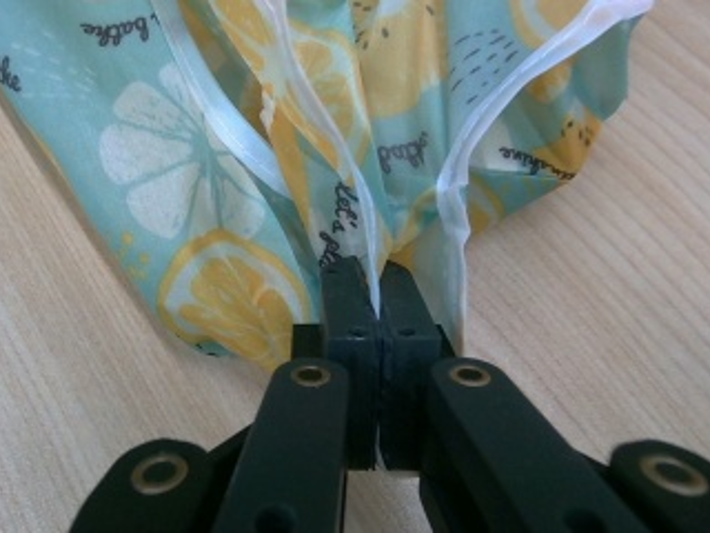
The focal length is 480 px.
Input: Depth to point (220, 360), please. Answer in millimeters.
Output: approximately 94 millimeters
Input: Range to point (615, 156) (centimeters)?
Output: approximately 13.6 centimeters
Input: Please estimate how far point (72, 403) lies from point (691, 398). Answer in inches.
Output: approximately 5.7 inches
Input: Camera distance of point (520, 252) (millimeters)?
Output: approximately 125 millimeters
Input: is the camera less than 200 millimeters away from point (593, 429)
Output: yes
